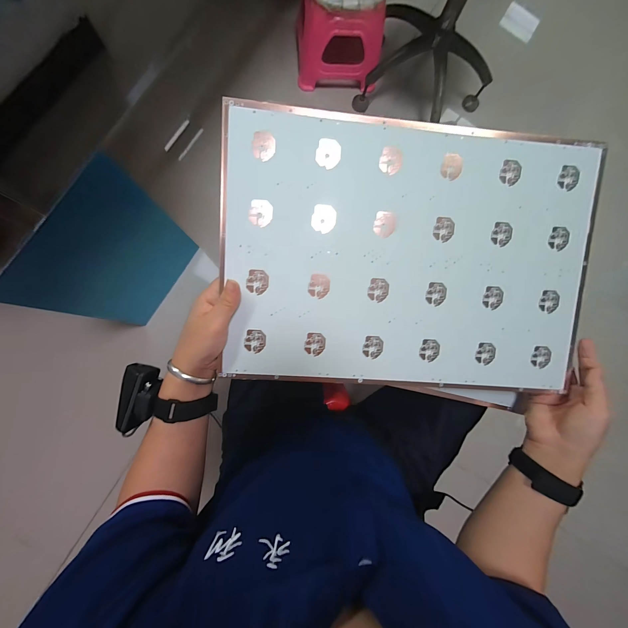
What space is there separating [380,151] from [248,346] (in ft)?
0.85

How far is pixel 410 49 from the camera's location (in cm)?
80.0

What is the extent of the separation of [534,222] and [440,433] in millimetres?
346

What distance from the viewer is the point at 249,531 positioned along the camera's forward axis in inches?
8.73

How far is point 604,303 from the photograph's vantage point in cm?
118.0

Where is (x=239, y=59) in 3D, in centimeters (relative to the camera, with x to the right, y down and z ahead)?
(-25.9, -89.1, 93.8)

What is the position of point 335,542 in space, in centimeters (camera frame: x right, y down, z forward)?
(1.8, 18.7, 21.9)

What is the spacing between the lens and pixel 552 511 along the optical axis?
1.025 ft

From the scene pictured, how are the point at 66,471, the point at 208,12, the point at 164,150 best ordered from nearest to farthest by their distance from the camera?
the point at 164,150
the point at 208,12
the point at 66,471

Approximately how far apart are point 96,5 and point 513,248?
1.31m

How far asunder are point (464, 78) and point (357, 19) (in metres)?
0.42

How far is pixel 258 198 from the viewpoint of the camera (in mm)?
288

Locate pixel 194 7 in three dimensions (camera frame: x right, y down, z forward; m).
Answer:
(-0.421, -1.077, 0.939)

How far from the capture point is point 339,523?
0.773ft

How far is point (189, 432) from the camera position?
316 mm

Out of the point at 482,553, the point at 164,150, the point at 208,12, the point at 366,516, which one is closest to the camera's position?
the point at 366,516

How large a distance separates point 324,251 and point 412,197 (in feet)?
0.38

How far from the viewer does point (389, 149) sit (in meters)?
0.29

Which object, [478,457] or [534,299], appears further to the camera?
[478,457]

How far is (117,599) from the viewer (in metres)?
0.17

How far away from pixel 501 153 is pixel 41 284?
743 millimetres

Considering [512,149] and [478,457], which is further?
[478,457]
